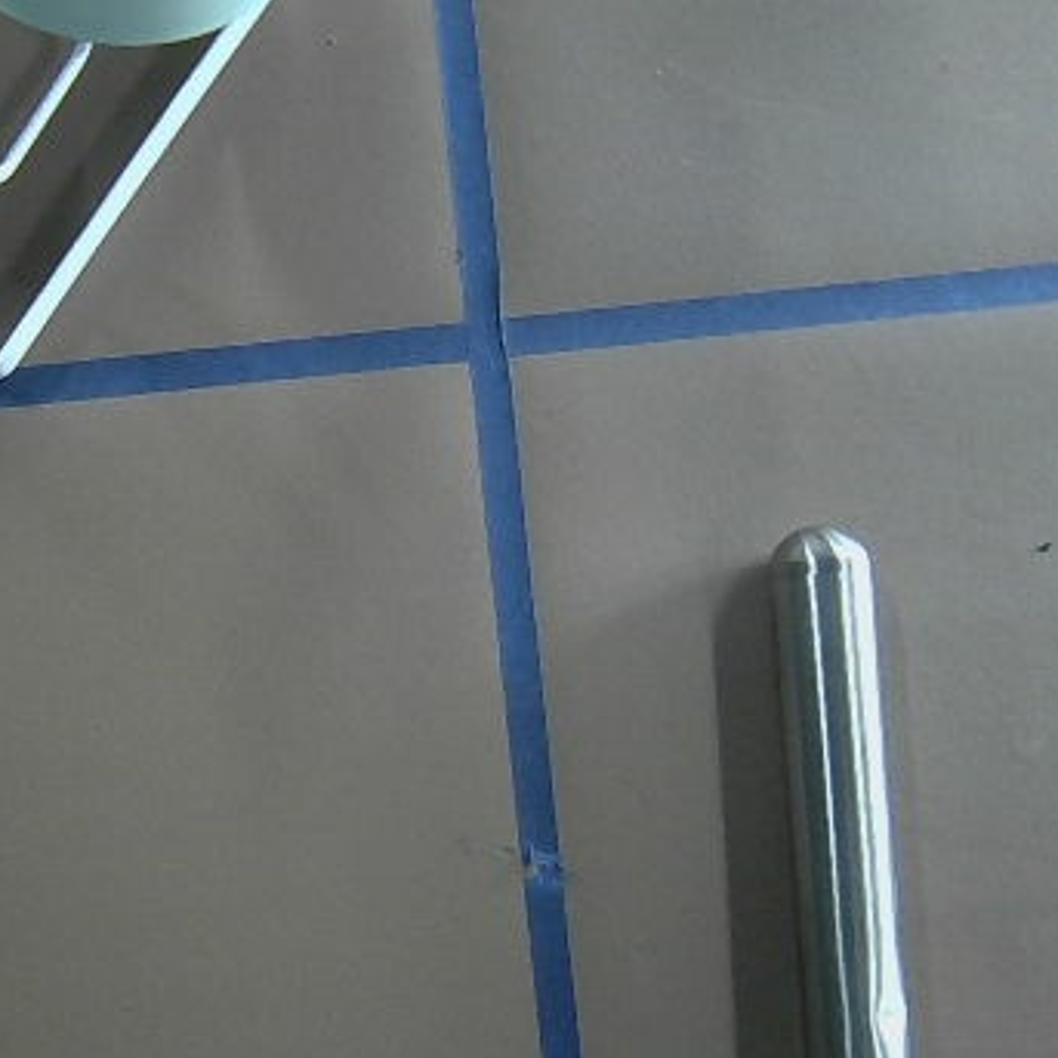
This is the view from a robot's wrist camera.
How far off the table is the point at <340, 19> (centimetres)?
0.0 centimetres.
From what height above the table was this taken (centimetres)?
35.9 centimetres.
